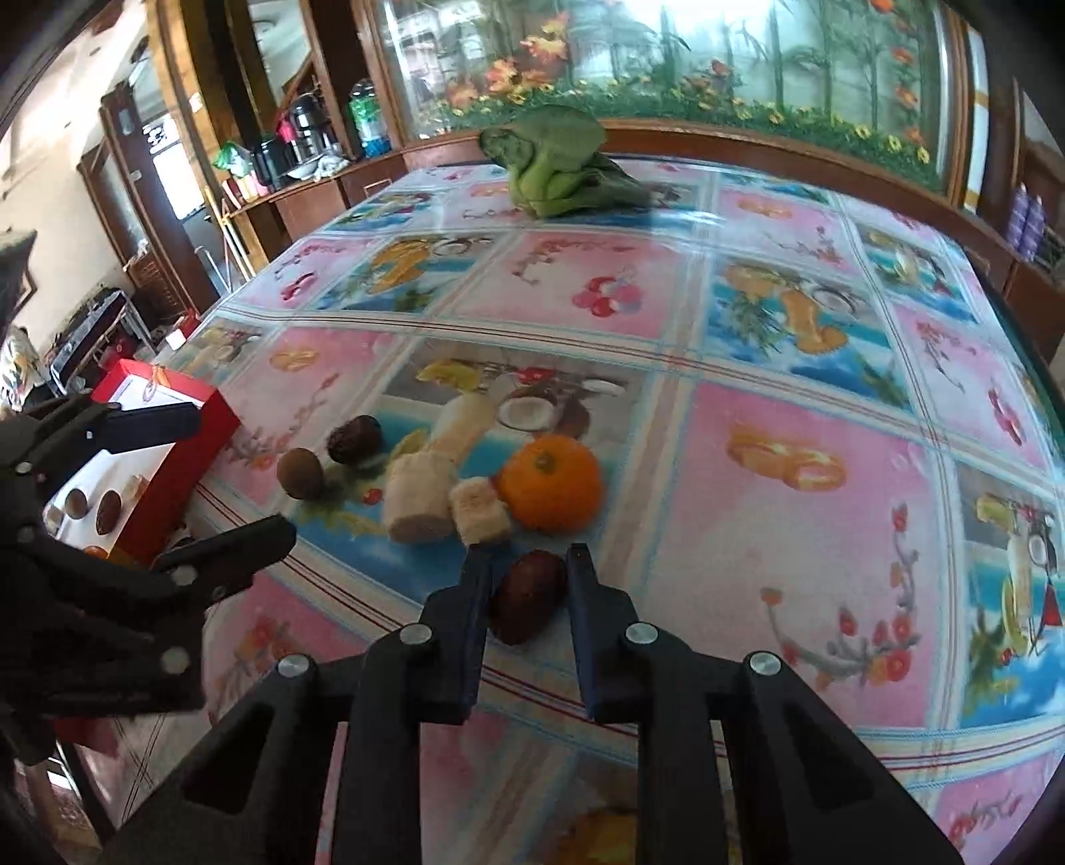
What width must the gripper clear to close on the orange at 551,483 (cm)? No need to be exact.
approx. 3 centimetres
how far away is the leafy green vegetable at 556,167 from the camera in this shot
(in cm) No need to be exact.
approx. 27 centimetres
Compute the norm of the vector from the leafy green vegetable at 556,167 to the dark red date at 530,596. (in cm) No need to be exact.
approx. 31 centimetres
